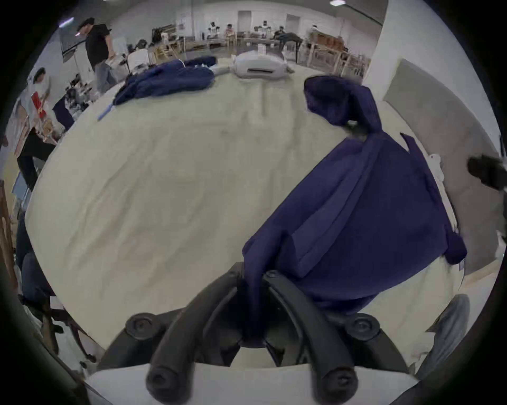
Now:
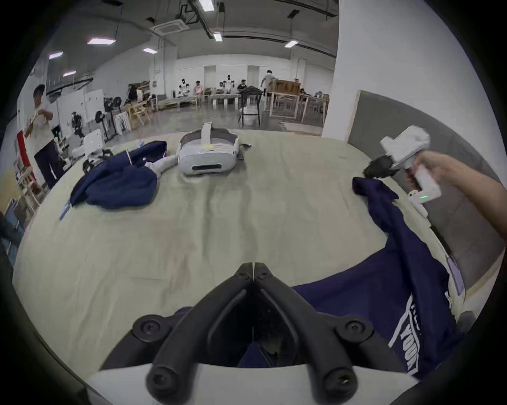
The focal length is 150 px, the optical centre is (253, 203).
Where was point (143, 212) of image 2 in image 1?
[201, 92]
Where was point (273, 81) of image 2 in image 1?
[315, 33]
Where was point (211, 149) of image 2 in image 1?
[266, 57]
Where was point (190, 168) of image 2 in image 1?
[245, 70]
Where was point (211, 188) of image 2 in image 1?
[263, 85]
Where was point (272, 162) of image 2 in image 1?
hidden
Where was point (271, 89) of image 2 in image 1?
[311, 40]
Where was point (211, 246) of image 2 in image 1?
[267, 110]
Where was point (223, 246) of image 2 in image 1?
[276, 111]
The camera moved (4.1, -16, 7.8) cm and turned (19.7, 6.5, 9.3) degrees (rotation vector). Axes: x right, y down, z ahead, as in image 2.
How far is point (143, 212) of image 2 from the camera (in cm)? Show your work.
In image 1: (201, 92)
Lens distortion: too large to triangulate
Depth by eye ~ 27.5 cm
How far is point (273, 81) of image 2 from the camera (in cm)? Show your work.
In image 1: (315, 33)
Lens distortion: too large to triangulate
Depth by eye ~ 308.4 cm
